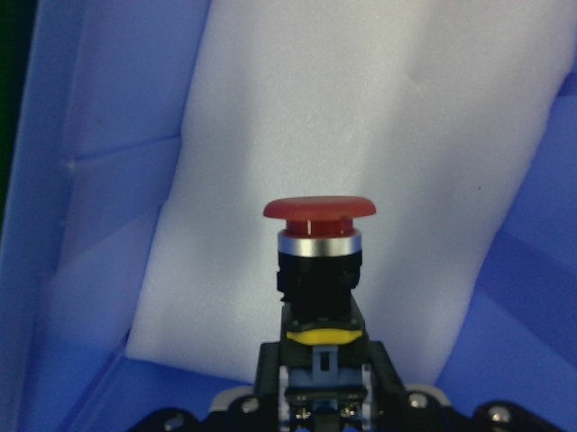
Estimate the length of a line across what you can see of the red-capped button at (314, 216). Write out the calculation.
Real size: about 3.4 cm
Edge pixels: (267, 216), (361, 216)
Size in the image = 361 - 267 = 94 px
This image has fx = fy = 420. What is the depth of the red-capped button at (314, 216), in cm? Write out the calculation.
Distance = focal length * real size / size in the image = 420 * 3.4 / 94 = 15.2 cm
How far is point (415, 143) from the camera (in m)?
0.219
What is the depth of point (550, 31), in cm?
20.8
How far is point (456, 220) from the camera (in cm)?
23.0
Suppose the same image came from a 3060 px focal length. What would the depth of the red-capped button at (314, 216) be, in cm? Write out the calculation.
Distance = focal length * real size / size in the image = 3060 * 3.4 / 94 = 110.7 cm
